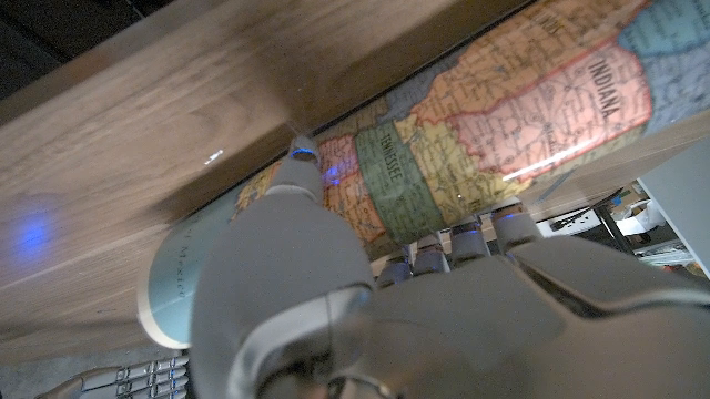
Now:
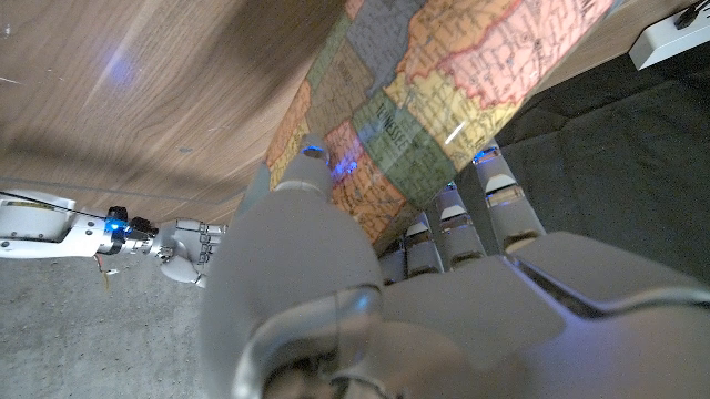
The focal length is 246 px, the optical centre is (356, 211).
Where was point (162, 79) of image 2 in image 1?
[107, 275]
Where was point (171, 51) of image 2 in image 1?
[132, 260]
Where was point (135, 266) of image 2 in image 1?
out of view
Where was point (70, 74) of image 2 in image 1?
out of view
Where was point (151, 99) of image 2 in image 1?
[81, 287]
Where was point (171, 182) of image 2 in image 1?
[66, 332]
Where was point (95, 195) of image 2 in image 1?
out of view
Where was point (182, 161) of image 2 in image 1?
[95, 317]
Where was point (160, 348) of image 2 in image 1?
out of view
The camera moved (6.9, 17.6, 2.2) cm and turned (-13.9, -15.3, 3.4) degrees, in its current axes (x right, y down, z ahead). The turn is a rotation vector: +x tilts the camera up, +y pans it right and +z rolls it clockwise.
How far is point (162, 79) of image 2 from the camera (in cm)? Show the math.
Match in image 1: (107, 275)
Lens distortion: small, but non-square pixels can throw off triangulation
Estimated depth: about 34.8 cm
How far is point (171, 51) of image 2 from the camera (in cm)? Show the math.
Match in image 1: (132, 260)
Lens distortion: small, but non-square pixels can throw off triangulation
Estimated depth: about 31.3 cm
